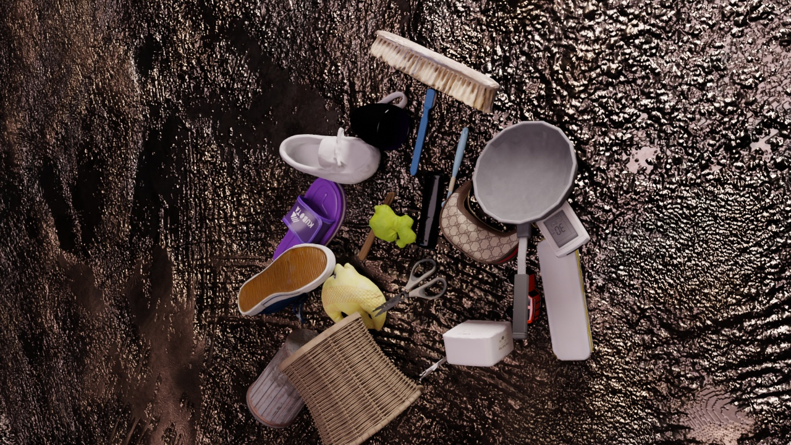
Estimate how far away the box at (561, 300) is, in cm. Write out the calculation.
Edge pixels: (546, 240), (565, 360)
True span across the view ≈ 20.5 cm
Span in the image = sqrt((565 - 546)^2 + (360 - 240)^2) = 121 px
Focal length ≈ 570 px
Distance = focal length * true span / span in the image = 570 * 20.5 / 121 = 96.6 cm
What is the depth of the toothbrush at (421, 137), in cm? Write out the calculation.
Edge pixels: (432, 88), (413, 175)
True span across the view ≈ 17.0 cm
Span in the image = sqrt((432 - 413)^2 + (175 - 88)^2) = 89 px
Distance = focal length * true span / span in the image = 570 * 17.0 / 89 = 108.9 cm
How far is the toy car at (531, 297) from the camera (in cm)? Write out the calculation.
Edge pixels: (536, 274), (510, 317)
True span across the view ≈ 8.6 cm
Span in the image = sqrt((536 - 510)^2 + (317 - 274)^2) = 50 px
Distance = focal length * true span / span in the image = 570 * 8.6 / 50 = 98.0 cm
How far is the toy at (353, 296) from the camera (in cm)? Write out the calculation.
Edge pixels: (338, 263), (338, 322)
True span across the view ≈ 12.4 cm
Span in the image = 322 - 263 = 59 px
Distance = focal length * true span / span in the image = 570 * 12.4 / 59 = 119.8 cm
